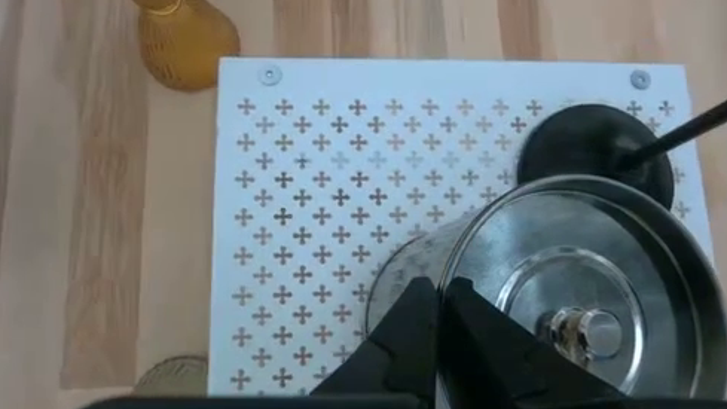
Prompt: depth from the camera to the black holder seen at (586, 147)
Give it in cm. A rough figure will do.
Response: 20

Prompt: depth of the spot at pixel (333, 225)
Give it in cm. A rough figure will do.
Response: 20

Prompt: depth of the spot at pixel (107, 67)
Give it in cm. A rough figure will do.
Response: 36

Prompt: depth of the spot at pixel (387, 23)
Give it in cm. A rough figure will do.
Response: 37

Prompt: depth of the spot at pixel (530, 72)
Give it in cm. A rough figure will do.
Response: 22

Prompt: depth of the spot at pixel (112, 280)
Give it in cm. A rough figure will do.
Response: 33

